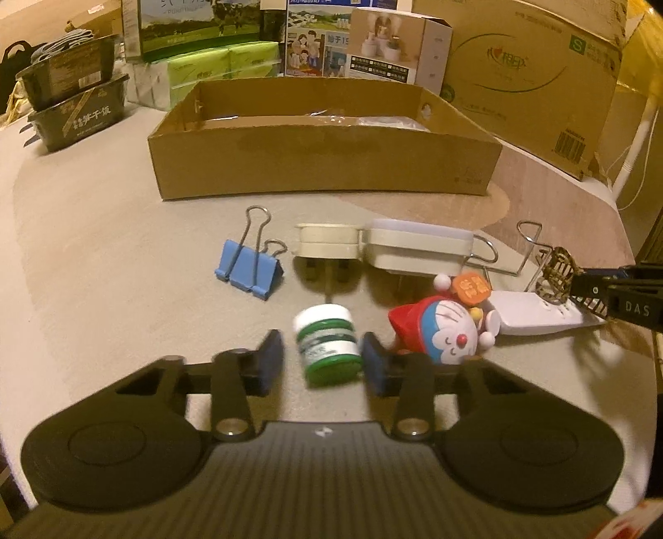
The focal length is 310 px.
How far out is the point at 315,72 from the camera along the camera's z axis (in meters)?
0.566

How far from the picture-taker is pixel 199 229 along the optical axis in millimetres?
227

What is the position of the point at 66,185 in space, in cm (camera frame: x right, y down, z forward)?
(-31.6, -9.5, 27.1)

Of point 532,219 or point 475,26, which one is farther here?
point 475,26

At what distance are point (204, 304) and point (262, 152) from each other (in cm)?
12.9

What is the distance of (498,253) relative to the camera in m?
0.239

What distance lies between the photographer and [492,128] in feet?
1.520

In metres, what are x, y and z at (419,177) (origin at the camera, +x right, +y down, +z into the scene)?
(0.090, -0.080, 0.275)

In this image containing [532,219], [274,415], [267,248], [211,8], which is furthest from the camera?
[211,8]

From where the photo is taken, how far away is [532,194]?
328 millimetres

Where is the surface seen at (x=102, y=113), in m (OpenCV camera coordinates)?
(-0.379, -0.255, 0.381)

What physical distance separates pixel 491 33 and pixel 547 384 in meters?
0.527

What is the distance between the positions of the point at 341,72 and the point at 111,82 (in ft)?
1.420

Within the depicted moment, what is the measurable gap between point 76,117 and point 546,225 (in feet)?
2.259

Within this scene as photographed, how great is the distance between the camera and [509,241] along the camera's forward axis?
0.252m

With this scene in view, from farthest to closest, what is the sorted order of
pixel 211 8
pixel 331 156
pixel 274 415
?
pixel 211 8 > pixel 331 156 > pixel 274 415

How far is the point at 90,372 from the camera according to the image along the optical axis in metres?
0.135

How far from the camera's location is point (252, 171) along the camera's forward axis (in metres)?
0.245

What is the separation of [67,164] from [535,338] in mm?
563

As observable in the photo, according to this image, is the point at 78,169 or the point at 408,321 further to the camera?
the point at 78,169

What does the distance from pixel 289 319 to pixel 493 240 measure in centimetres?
19.4

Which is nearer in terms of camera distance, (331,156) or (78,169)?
(331,156)

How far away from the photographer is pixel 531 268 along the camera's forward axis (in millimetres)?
229
